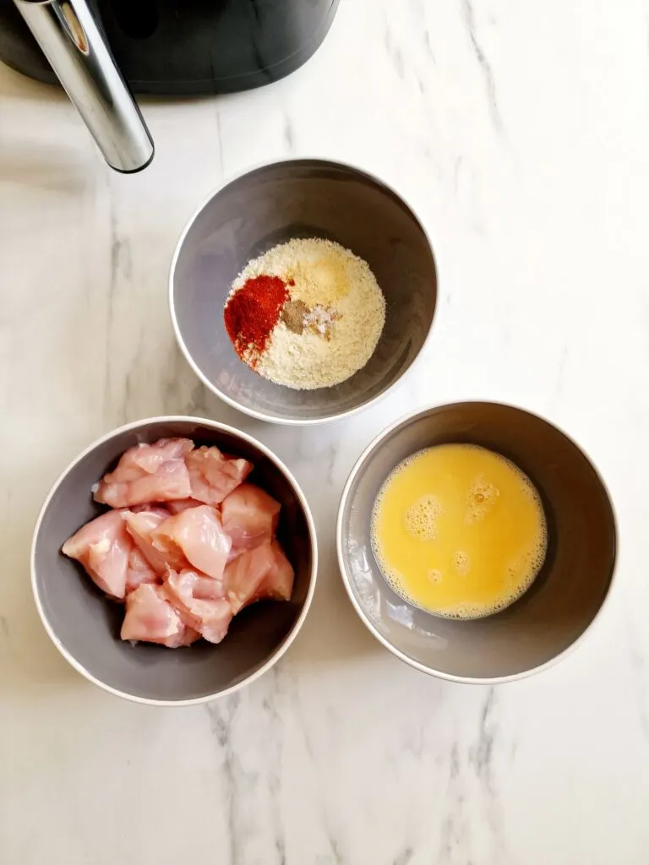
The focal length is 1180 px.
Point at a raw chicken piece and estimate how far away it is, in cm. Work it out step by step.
Position in the image: (147, 475)
Edge pixels: (95, 498), (193, 445)
Span in the image = sqrt((193 - 95)**2 + (498 - 445)**2) = 111 px
Actual span ~ 5.8 cm
Depth = focal length * actual span / span in the image = 1180 * 5.8 / 111 = 61.7 cm
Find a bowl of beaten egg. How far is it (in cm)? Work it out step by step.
Position in the image: (477, 542)
Edge pixels: (384, 433), (568, 649)
Span in the image = sqrt((568 - 384)**2 + (649 - 433)**2) = 284 px
Actual span ~ 15.4 cm
Depth = focal length * actual span / span in the image = 1180 * 15.4 / 284 = 64.0 cm
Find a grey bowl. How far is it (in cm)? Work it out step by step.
Position in the image: (104, 617)
Edge pixels: (31, 575), (314, 585)
Span in the image = sqrt((314 - 31)**2 + (585 - 575)**2) = 283 px
Actual span ~ 14.6 cm
Depth = focal length * actual span / span in the image = 1180 * 14.6 / 283 = 60.9 cm
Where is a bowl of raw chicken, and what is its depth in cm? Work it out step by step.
Position in the image: (174, 560)
Edge pixels: (88, 677), (259, 443)
Span in the image = sqrt((259 - 88)**2 + (677 - 443)**2) = 290 px
Actual span ~ 15.0 cm
Depth = focal length * actual span / span in the image = 1180 * 15.0 / 290 = 61.0 cm
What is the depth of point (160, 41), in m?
0.639
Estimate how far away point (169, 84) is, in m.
0.676
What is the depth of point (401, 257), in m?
0.664
